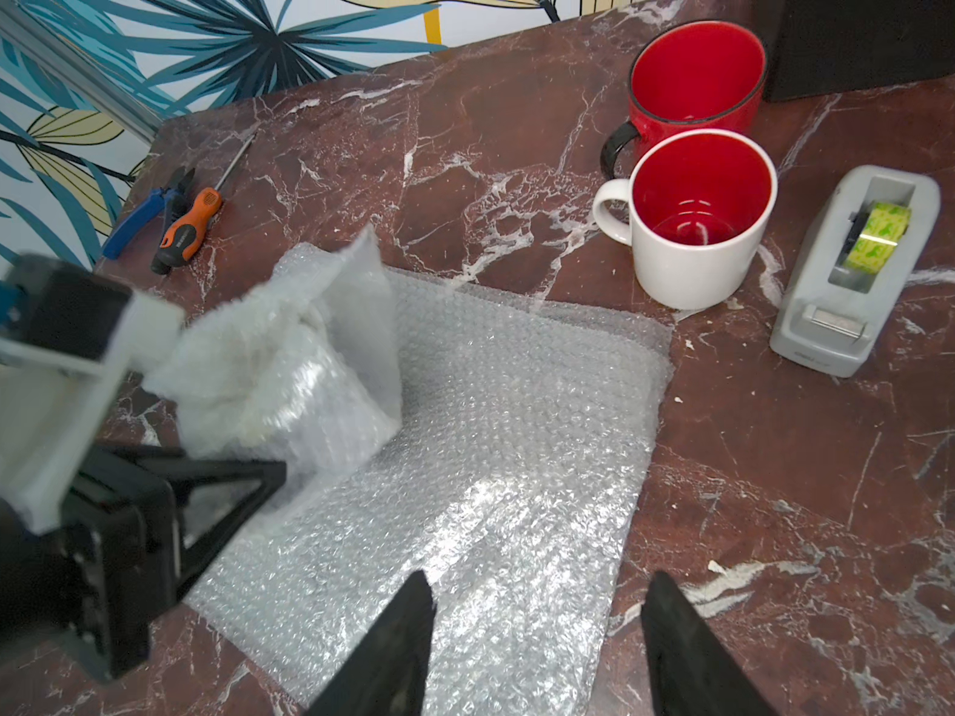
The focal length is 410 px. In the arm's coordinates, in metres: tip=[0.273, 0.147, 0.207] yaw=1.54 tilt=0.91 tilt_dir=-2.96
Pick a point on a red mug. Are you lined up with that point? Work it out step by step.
Red mug: at (700, 69)
Going straight down, the gripper lands at: (612, 567)
Gap right in the picture ≈ 0.092 m
Gap up in the picture ≈ 0.320 m
Picture right, in the arm's axes = (cos(yaw), sin(yaw)) = (cos(1.54), sin(1.54)) = (0.031, 1.000)
Picture up, in the arm's axes = (-sin(yaw), cos(yaw)) = (-1.000, 0.031)
Move = gap right × picture right + gap up × picture up = 0.092 × (0.031, 1.000) + 0.320 × (-1.000, 0.031) = (-0.317, 0.102) m
Goal = tip + move = (0.273, 0.147) + (-0.317, 0.102) = (-0.044, 0.249) m
Length of the move = √((-0.317)² + 0.102²) = 0.333 m
Lined up (within 0.02 m)? 0.333 ≥ 0.02, so no
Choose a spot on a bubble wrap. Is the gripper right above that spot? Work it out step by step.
Bubble wrap: at (493, 498)
Going straight down, the gripper lands at: (612, 567)
Gap right in the picture ≈ -0.083 m
Gap up in the picture ≈ 0.040 m
Picture right, in the arm's axes = (cos(yaw), sin(yaw)) = (cos(1.54), sin(1.54)) = (0.031, 1.000)
Picture up, in the arm's axes = (-sin(yaw), cos(yaw)) = (-1.000, 0.031)
Move = gap right × picture right + gap up × picture up = -0.083 × (0.031, 1.000) + 0.040 × (-1.000, 0.031) = (-0.043, -0.082) m
Goal = tip + move = (0.273, 0.147) + (-0.043, -0.082) = (0.230, 0.065) m
Length of the move = √((-0.043)² + (-0.082)²) = 0.093 m
Lined up (within 0.02 m)? 0.093 ≥ 0.02, so no
